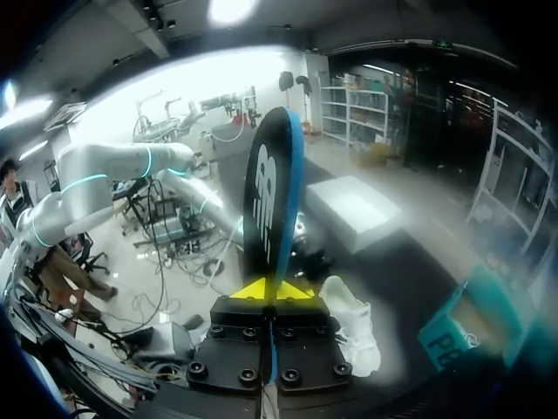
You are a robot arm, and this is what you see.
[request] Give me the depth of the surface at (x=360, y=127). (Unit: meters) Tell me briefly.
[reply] The surface at (x=360, y=127) lies at roughly 3.55 m from the camera.
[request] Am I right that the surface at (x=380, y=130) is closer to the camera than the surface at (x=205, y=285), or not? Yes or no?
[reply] No
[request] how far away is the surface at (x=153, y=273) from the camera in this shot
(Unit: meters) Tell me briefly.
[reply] In camera coordinates, the surface at (x=153, y=273) has a depth of 1.52 m.
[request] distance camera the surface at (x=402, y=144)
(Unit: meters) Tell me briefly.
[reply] The z-distance from the camera to the surface at (x=402, y=144) is 2.81 m.
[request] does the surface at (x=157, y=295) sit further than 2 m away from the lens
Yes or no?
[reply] No
